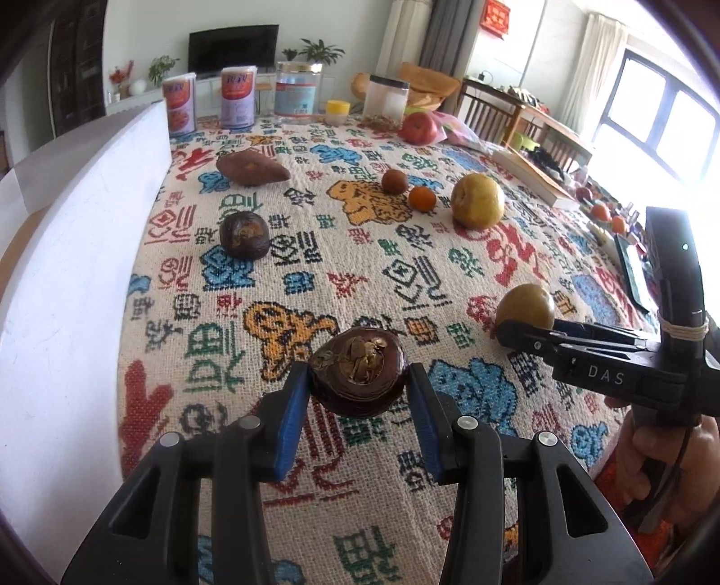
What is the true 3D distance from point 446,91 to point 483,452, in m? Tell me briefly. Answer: approx 2.50 m
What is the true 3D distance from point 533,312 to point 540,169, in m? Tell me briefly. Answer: approx 0.87 m
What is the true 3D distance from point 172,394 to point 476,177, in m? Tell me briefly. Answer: approx 0.32 m
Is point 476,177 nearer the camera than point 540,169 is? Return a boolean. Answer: True
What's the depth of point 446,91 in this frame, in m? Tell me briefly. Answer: Point 446,91 sits about 1.73 m away.
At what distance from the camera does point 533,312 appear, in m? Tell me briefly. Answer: About 0.16 m from the camera.
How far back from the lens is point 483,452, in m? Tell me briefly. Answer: Somewhere near 0.06 m.
